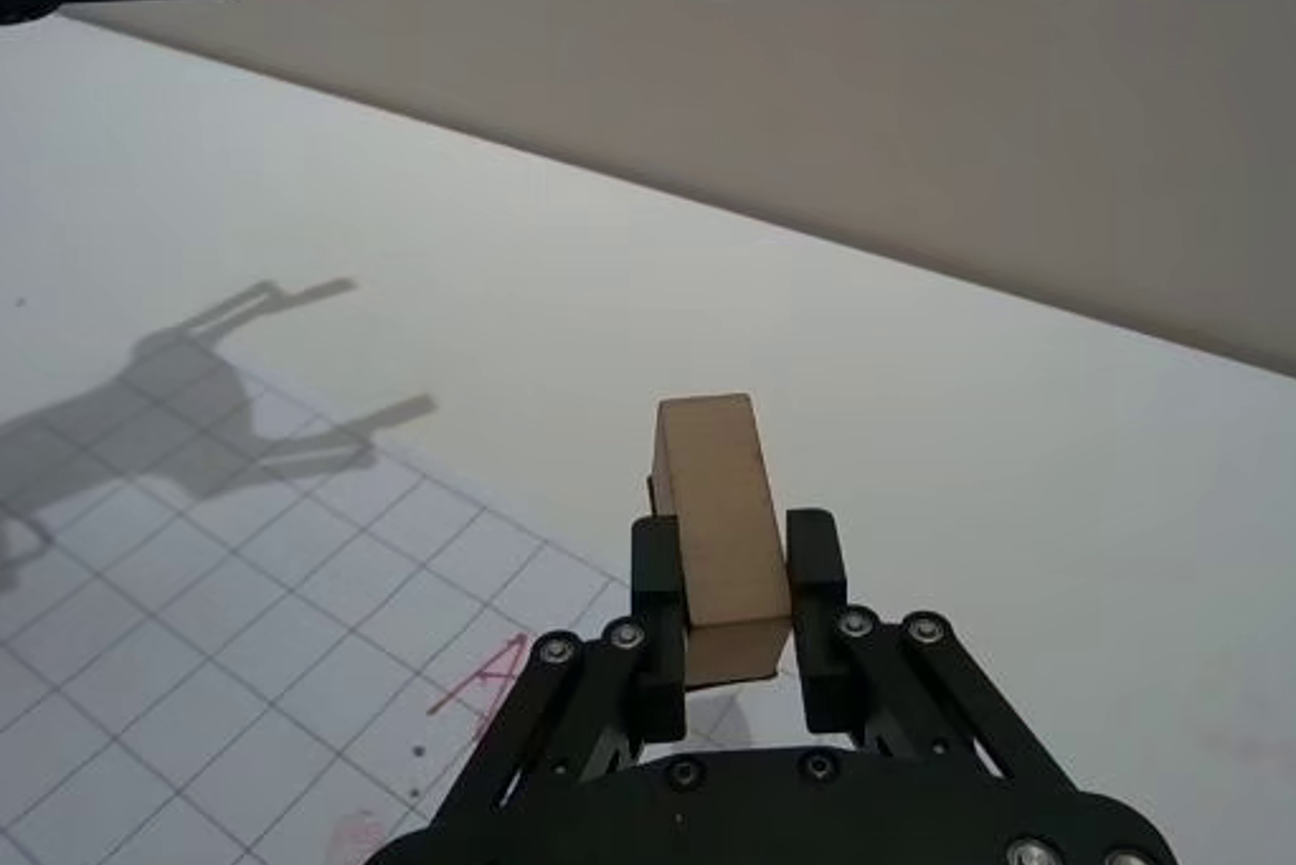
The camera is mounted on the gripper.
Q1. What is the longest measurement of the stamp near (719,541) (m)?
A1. 0.049 m.

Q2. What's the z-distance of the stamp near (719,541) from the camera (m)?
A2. 0.166 m.

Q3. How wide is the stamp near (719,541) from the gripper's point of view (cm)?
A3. 1.7 cm.

